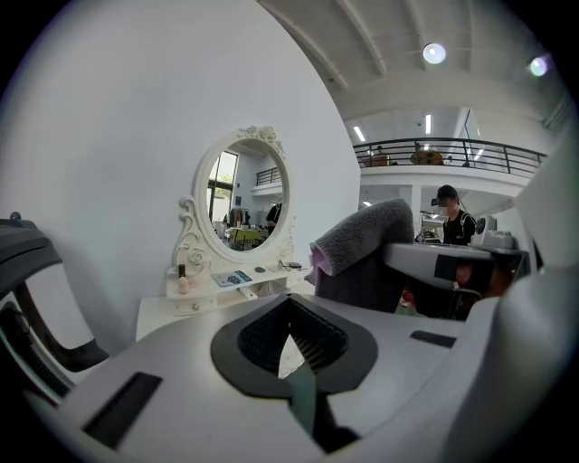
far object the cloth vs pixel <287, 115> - pixel <287, 115>
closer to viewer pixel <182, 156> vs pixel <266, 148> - pixel <182, 156>
